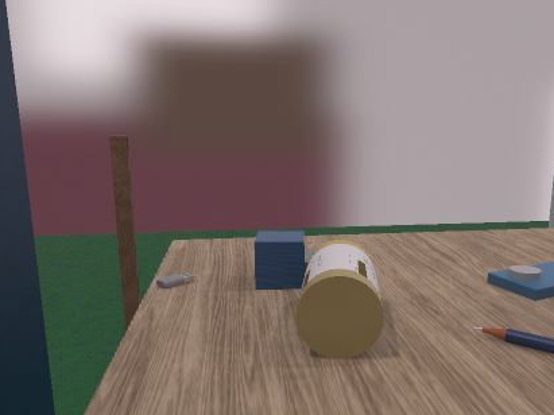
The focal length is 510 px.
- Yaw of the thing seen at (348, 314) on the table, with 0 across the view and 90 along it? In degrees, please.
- Roughly 83 deg.
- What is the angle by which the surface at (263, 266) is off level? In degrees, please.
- Roughly 90 deg.
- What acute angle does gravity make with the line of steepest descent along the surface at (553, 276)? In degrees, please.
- Roughly 90 deg.
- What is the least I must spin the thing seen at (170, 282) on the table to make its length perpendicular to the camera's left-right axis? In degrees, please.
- Roughly 44 deg.
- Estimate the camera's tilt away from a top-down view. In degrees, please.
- Roughly 80 deg.
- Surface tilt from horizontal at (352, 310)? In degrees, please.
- Roughly 90 deg.
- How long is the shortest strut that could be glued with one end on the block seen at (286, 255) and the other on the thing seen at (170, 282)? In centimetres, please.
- Roughly 5.7 cm.
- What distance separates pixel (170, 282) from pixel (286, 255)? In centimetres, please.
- Roughly 10.3 cm.
